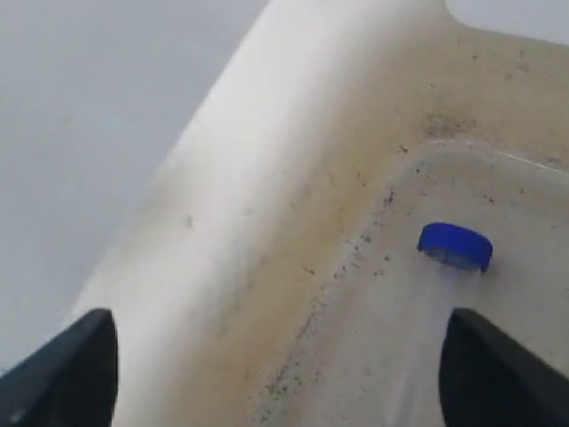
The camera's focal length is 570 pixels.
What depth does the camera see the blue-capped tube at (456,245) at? roughly 11.4 inches
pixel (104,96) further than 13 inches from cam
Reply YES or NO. YES
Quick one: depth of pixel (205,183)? roughly 9.0 inches
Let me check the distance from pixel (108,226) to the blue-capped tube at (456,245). roughly 9.8 inches
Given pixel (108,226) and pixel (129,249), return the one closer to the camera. pixel (129,249)
